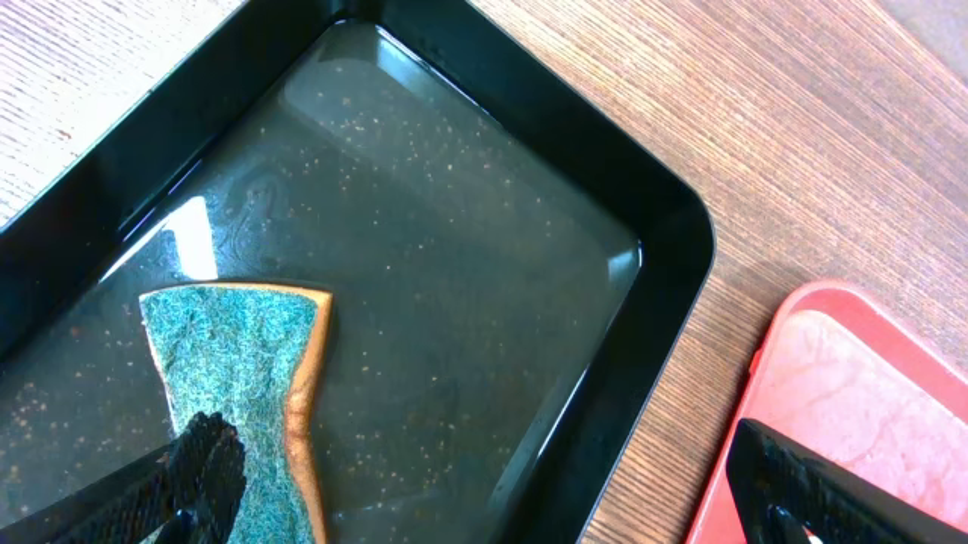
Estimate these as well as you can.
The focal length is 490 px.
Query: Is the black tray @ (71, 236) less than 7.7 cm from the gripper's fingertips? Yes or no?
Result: no
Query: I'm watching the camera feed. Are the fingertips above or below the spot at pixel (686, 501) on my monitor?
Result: above
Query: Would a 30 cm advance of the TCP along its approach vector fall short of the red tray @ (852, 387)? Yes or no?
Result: no
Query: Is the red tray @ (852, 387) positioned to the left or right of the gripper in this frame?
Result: right
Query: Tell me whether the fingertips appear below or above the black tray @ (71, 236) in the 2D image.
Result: below
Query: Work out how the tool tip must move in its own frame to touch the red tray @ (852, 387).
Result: right by 19.5 cm / down by 9.5 cm / forward by 13.4 cm
